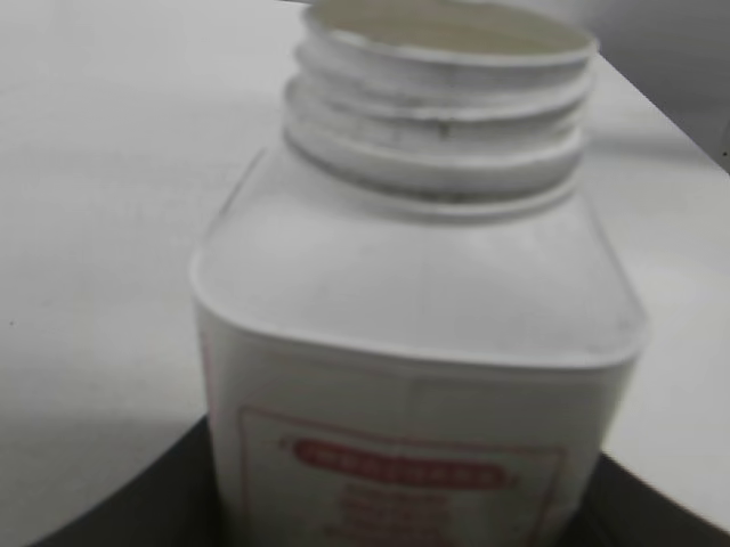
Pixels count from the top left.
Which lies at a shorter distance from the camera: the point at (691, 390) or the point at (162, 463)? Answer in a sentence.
Comparing the point at (691, 390) with the point at (162, 463), the nearer to the camera is the point at (162, 463).
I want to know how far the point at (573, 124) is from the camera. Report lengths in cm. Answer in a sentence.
In camera coordinates, the point at (573, 124) has a depth of 36.6 centimeters.
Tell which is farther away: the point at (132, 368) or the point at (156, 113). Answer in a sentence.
Of the point at (132, 368) and the point at (156, 113), the one farther from the camera is the point at (156, 113).
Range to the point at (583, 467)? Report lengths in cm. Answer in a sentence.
The camera sees the point at (583, 467) at a depth of 8.3 centimeters.
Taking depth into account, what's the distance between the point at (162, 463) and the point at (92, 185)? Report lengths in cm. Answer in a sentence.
The distance separating the point at (162, 463) and the point at (92, 185) is roughly 19.5 centimeters.
